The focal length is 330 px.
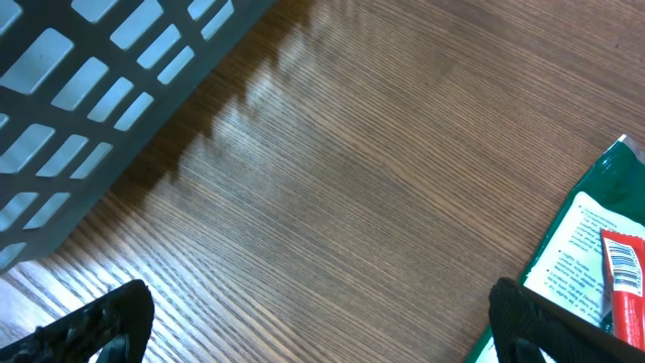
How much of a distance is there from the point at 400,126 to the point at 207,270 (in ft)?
0.558

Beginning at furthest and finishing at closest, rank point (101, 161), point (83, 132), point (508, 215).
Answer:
point (508, 215) → point (101, 161) → point (83, 132)

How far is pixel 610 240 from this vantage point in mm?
205

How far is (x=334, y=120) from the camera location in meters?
0.238

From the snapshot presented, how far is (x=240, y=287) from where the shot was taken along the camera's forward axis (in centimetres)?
22.4

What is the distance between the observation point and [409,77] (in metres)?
0.241

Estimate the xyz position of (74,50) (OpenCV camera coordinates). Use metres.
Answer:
(-0.104, -0.055, 0.135)

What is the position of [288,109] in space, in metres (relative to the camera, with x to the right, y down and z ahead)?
(-0.026, -0.053, 0.240)

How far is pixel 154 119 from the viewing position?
22.2cm

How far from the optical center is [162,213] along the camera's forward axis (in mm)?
233

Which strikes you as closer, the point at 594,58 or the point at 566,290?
the point at 566,290

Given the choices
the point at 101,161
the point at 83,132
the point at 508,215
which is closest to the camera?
the point at 83,132

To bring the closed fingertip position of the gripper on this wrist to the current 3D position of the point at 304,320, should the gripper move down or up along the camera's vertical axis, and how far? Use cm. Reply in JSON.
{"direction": "down", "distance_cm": 5.9}

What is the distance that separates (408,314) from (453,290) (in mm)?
34

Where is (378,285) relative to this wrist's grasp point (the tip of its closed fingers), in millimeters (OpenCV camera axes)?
(38, 36, 126)

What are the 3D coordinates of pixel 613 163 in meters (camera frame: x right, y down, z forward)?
(0.194, -0.012, 0.217)

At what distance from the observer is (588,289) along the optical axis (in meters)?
0.201

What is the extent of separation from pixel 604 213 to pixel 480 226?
78 millimetres

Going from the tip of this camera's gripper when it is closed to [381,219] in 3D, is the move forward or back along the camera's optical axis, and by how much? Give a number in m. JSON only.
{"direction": "forward", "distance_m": 0.132}

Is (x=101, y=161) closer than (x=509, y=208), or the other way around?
(x=101, y=161)

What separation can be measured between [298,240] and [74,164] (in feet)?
0.458

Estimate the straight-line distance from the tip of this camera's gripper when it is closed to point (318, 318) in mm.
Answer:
137

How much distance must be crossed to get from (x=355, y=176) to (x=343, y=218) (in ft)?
0.099

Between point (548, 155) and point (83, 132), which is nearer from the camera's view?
point (83, 132)

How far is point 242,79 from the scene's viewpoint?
24.5 cm

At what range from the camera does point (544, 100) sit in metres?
0.234

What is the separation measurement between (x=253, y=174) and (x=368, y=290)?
11.3 centimetres
